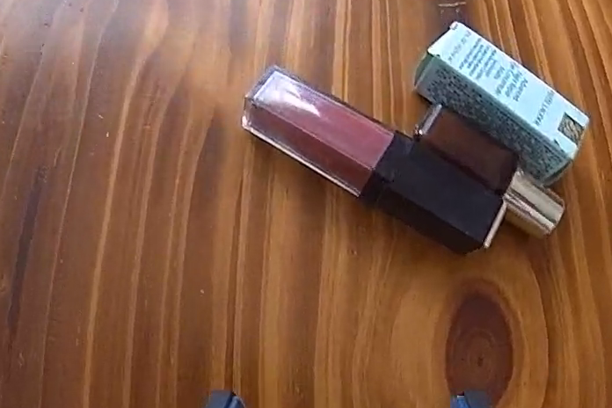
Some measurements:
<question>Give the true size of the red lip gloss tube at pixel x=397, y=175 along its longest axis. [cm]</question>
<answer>9.2 centimeters</answer>
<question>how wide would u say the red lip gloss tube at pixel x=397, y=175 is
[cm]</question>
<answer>2.4 centimeters</answer>
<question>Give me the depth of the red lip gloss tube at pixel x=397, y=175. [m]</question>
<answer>0.167 meters</answer>
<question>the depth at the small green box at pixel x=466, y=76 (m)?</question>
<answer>0.177 meters</answer>
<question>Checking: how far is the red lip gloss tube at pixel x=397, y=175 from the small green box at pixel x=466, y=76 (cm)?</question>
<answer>4.7 centimeters</answer>
